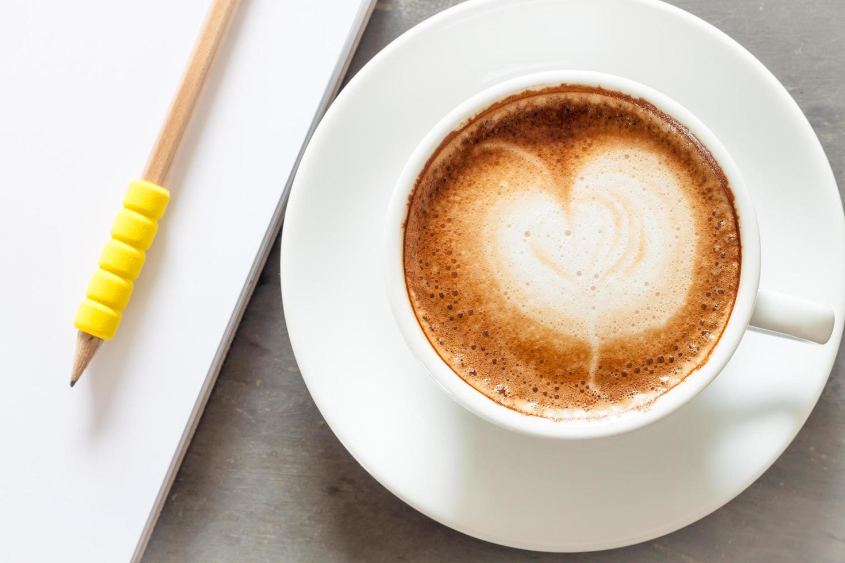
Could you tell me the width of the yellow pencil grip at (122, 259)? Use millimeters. From the image, the width of the yellow pencil grip at (122, 259) is estimated at 12 millimeters.
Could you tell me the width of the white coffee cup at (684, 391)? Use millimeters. From the image, the width of the white coffee cup at (684, 391) is estimated at 90 millimeters.
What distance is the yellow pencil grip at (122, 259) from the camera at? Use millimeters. The yellow pencil grip at (122, 259) is at a depth of 260 millimeters.
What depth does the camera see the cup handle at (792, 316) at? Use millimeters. The cup handle at (792, 316) has a depth from the camera of 229 millimeters.
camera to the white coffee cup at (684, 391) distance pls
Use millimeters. From the lens, the white coffee cup at (684, 391) is about 228 millimeters away.
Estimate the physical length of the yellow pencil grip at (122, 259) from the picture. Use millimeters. The true length of the yellow pencil grip at (122, 259), not its pixel size, is 46 millimeters.
